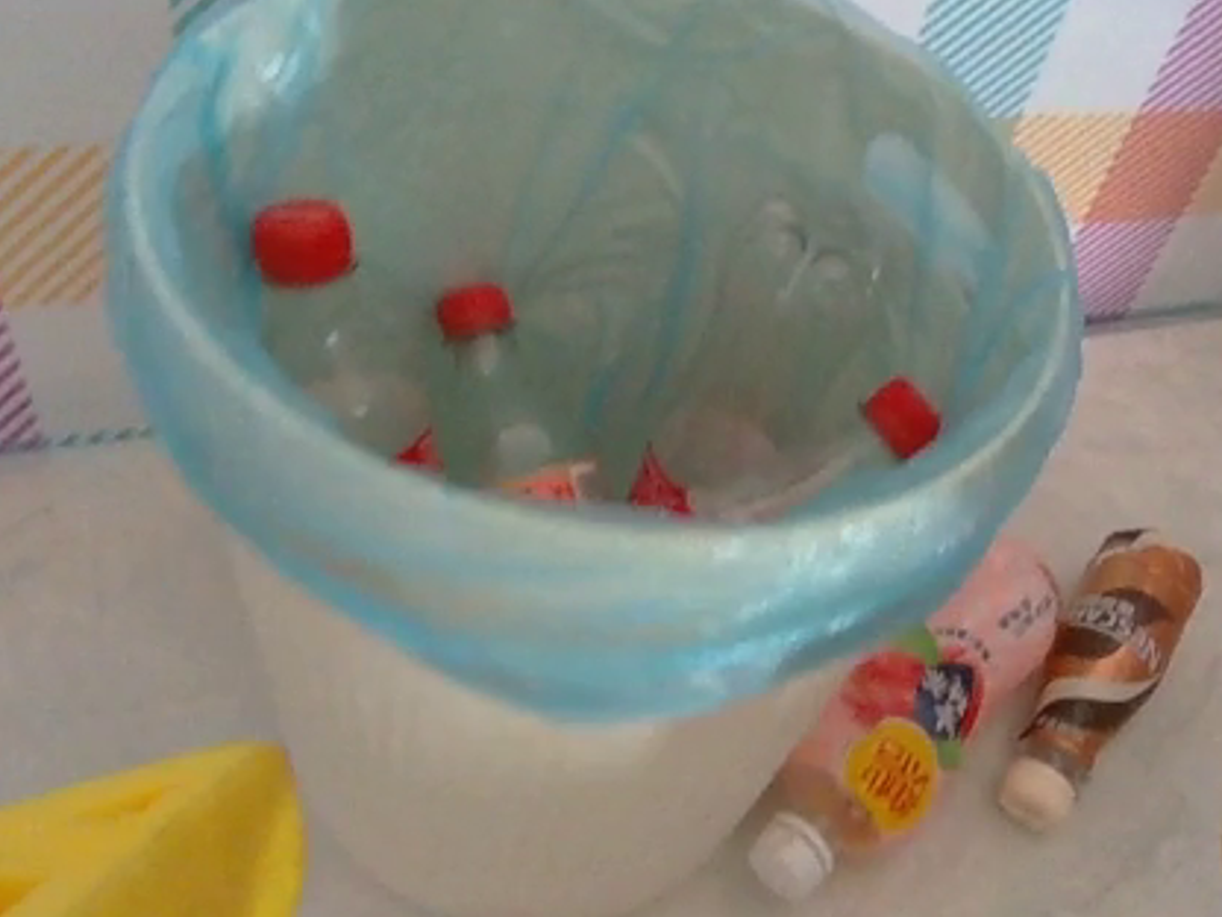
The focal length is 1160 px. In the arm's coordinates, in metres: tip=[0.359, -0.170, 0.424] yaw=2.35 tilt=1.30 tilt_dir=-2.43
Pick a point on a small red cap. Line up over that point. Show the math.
Small red cap: pixel (298, 233)
Spot straight below the gripper: below the picture
Offset right in the picture: about -0.113 m
Offset up in the picture: about 0.252 m
Picture right, in the arm's axes = (cos(yaw), sin(yaw)) = (cos(2.35), sin(2.35)) = (-0.703, 0.711)
Picture up, in the arm's axes = (-sin(yaw), cos(yaw)) = (-0.711, -0.703)
Move = offset right * picture right + offset up * picture up = -0.113 * (-0.703, 0.711) + 0.252 * (-0.711, -0.703) = (-0.100, -0.257) m
Goal = tip + move = (0.359, -0.170) + (-0.100, -0.257) = (0.259, -0.427) m
Length of the move = sqrt((-0.100)^2 + (-0.257)^2) = 0.276 m
Lined up before the move (within 0.02 m)? 0.276 >= 0.02, so no
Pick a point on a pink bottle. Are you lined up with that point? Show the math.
Pink bottle: pixel (862, 783)
Spot straight below the gripper: below the picture
Offset right in the picture: about 0.123 m
Offset up in the picture: about 0.190 m
Picture right, in the arm's axes = (cos(yaw), sin(yaw)) = (cos(2.35), sin(2.35)) = (-0.703, 0.711)
Picture up, in the arm's axes = (-sin(yaw), cos(yaw)) = (-0.711, -0.703)
Move = offset right * picture right + offset up * picture up = 0.123 * (-0.703, 0.711) + 0.190 * (-0.711, -0.703) = (-0.222, -0.046) m
Goal = tip + move = (0.359, -0.170) + (-0.222, -0.046) = (0.137, -0.216) m
Length of the move = sqrt((-0.222)^2 + (-0.046)^2) = 0.227 m
Lined up (within 0.02 m)? 0.227 >= 0.02, so no
